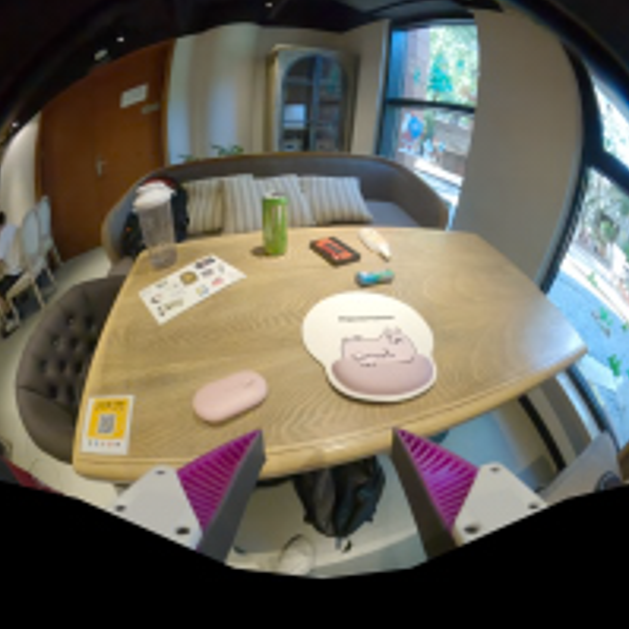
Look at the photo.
Q1. Which is farther away in this picture, pixel [273, 115] or pixel [459, 428]?
A1. pixel [273, 115]

Q2. Give me the depth of pixel [273, 143]. Use centimeters. Number only.
A2. 231.2

Q3. Camera-to-pixel [165, 425] range? Use centimeters. Number only.
A3. 31.2

Q4. Distance between pixel [273, 115] and pixel [165, 425] please
Use centimeters. Number only.
A4. 274.1

Q5. Is pixel [210, 235] more than 300 centimetres from where the picture was taken? Reply YES or NO.
A5. NO

